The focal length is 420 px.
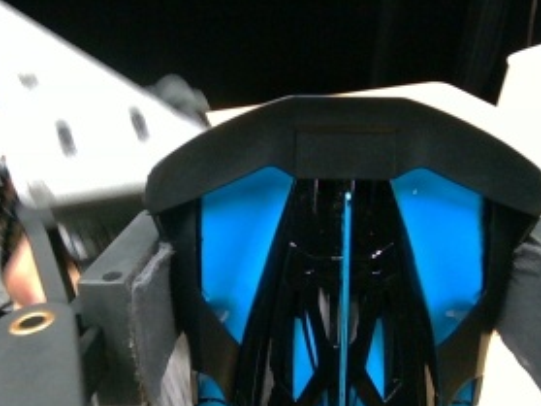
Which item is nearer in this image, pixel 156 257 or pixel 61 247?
pixel 156 257

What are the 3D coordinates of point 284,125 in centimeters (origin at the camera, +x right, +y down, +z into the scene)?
(0.2, -1.2, 6.7)

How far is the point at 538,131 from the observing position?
256mm

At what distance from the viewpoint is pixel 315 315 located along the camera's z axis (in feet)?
0.259

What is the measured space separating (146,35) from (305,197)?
4.163 ft

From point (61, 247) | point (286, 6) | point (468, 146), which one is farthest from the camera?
point (286, 6)

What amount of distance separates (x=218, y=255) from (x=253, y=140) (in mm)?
23

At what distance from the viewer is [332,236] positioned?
7.5 centimetres

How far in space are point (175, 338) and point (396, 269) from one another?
0.044m

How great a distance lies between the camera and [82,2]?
111.1cm

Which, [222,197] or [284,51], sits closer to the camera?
[222,197]

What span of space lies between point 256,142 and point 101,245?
0.392 ft

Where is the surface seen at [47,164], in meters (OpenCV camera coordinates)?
(-0.068, -0.012, 0.132)

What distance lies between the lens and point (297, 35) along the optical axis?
133.7cm

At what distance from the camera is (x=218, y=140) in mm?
69

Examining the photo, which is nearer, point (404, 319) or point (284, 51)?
point (404, 319)

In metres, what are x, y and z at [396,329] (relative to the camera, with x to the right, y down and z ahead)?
(0.024, 0.024, 0.078)

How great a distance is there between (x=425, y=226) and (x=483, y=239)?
0.44 inches

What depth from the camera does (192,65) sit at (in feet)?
4.189

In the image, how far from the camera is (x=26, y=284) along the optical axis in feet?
0.549

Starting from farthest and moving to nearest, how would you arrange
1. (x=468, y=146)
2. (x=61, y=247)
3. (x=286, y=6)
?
(x=286, y=6) → (x=61, y=247) → (x=468, y=146)

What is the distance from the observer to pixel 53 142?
0.131m
